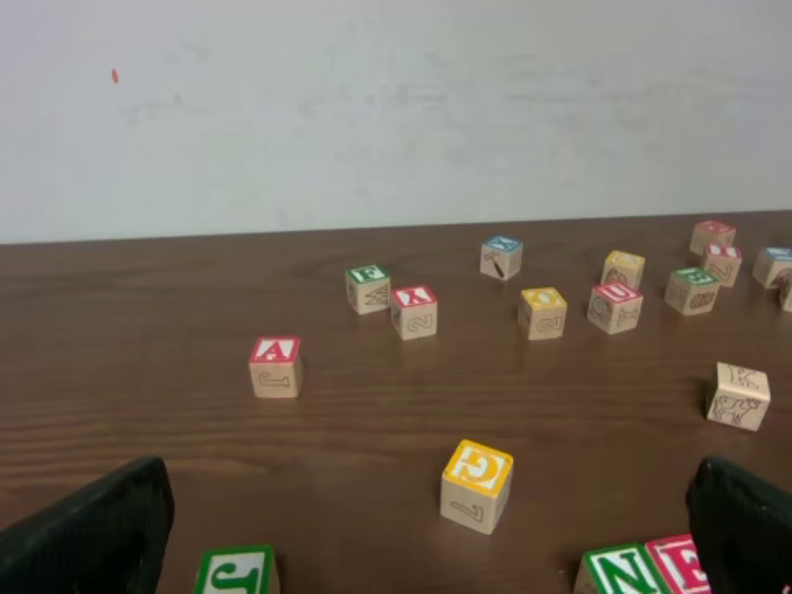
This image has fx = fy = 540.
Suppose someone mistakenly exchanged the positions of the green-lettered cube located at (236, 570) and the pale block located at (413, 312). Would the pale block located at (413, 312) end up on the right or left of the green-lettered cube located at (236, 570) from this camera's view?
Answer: Left.
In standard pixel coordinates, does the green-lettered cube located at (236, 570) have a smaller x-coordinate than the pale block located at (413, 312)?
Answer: Yes.
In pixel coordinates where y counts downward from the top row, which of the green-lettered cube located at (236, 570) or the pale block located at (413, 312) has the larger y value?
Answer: The green-lettered cube.
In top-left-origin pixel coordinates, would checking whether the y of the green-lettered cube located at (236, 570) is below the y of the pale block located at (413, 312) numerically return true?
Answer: No.
